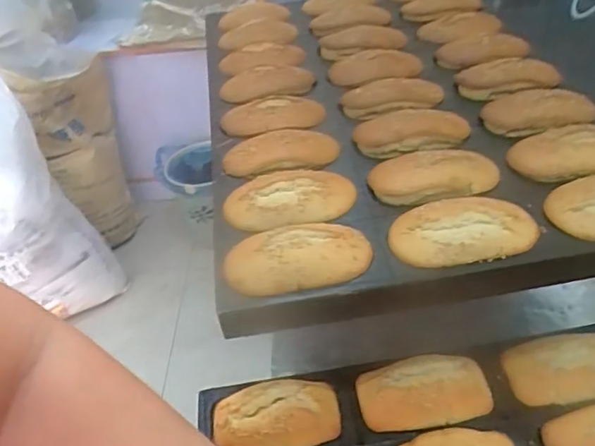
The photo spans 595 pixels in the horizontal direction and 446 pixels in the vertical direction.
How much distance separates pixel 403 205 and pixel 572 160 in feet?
0.48

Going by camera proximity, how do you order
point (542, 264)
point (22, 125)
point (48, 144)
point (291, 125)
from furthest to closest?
point (48, 144) → point (22, 125) → point (291, 125) → point (542, 264)

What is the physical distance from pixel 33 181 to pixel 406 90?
4.569ft

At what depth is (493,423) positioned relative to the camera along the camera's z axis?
464 mm

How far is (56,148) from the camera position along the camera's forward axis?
5.946 ft

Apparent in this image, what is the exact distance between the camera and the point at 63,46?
1.92m

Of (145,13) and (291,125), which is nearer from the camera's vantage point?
(291,125)

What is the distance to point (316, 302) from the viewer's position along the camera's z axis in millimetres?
414

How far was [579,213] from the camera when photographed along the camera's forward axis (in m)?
0.42

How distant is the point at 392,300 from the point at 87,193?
1.70m

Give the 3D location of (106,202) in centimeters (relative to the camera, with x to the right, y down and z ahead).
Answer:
(-67.6, -7.4, 196.6)

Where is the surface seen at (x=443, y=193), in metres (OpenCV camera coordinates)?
(0.123, -0.025, 0.467)

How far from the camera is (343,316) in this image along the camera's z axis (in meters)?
0.42

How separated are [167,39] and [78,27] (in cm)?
61.3

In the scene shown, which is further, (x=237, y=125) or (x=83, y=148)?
(x=83, y=148)

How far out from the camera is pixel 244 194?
0.49 m

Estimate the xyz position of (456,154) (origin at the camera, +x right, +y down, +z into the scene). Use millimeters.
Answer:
(139, -59, 484)

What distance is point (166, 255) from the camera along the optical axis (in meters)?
2.15

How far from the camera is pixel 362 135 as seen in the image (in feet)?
1.80

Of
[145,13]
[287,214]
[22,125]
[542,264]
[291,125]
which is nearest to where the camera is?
[542,264]

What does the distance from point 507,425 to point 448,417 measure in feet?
0.17

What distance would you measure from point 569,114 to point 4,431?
512mm

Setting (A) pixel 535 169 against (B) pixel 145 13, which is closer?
(A) pixel 535 169
